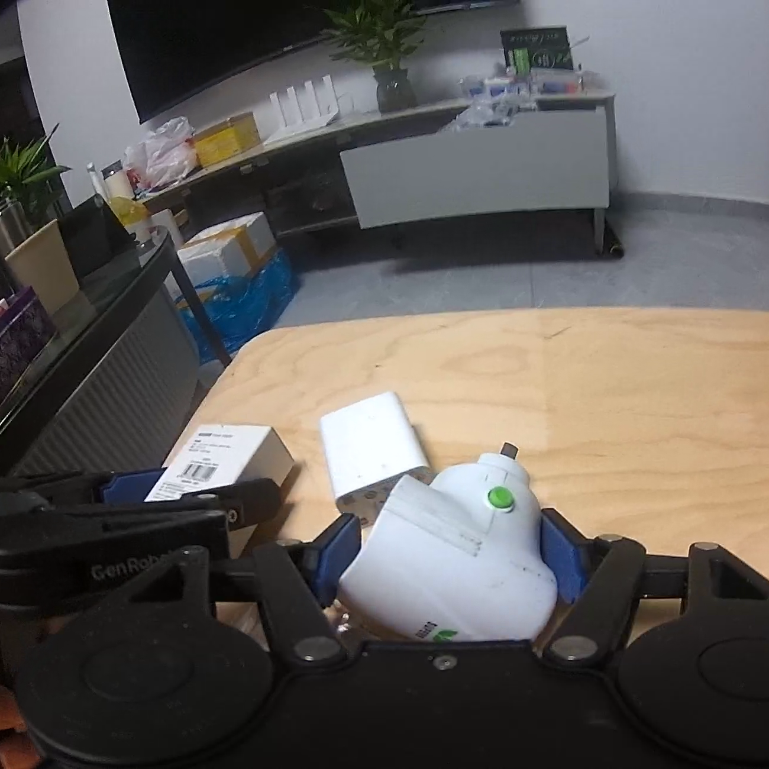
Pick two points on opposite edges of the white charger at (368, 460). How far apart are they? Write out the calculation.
Actual size ≈ 3.8 cm
Endpoints: (329, 477), (417, 440)
Apparent size = √((417 - 329)² + (477 - 440)²) = 95 px
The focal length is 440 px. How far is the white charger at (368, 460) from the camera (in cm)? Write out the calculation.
Distance = focal length × actual size / apparent size = 440 × 3.8 / 95 = 17.6 cm
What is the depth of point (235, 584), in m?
0.084
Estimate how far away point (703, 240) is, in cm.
107.6
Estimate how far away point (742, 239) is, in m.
1.065
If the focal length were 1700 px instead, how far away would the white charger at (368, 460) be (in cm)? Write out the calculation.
Distance = focal length × actual size / apparent size = 1700 × 3.8 / 95 = 68.0 cm
